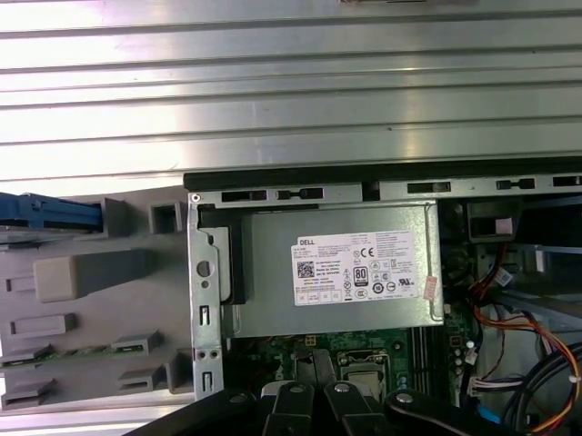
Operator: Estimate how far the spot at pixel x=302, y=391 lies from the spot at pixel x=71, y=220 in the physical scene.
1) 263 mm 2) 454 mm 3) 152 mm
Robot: 1)
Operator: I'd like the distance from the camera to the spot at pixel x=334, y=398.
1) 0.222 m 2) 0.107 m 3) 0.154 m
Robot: 2)
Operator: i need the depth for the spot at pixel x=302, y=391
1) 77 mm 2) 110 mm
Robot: 2)
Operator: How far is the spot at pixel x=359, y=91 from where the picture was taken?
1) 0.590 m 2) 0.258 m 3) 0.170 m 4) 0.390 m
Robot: 4)
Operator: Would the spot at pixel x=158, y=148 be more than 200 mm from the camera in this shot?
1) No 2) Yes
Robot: 2)
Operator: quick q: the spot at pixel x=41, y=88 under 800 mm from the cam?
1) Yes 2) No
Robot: 1)
